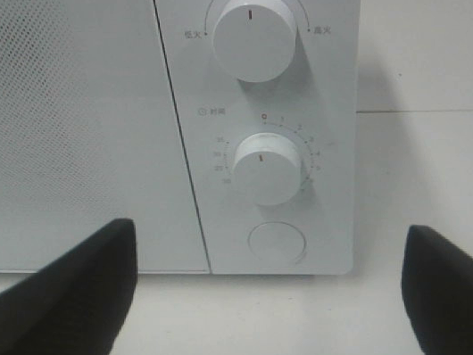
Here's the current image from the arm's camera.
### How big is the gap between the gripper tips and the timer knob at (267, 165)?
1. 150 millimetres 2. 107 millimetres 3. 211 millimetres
2

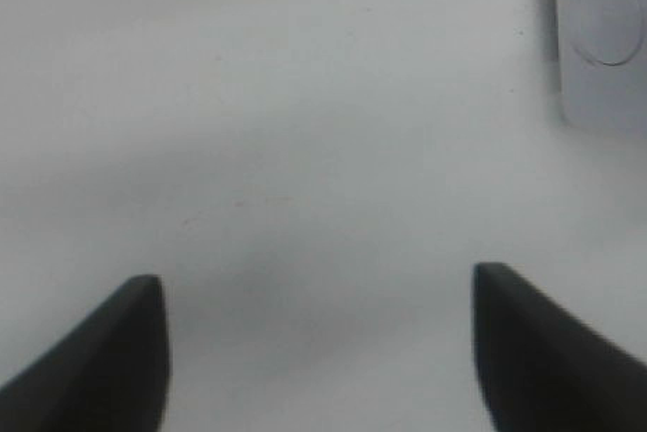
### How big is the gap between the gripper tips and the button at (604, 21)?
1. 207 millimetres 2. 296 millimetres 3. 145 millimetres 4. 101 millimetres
1

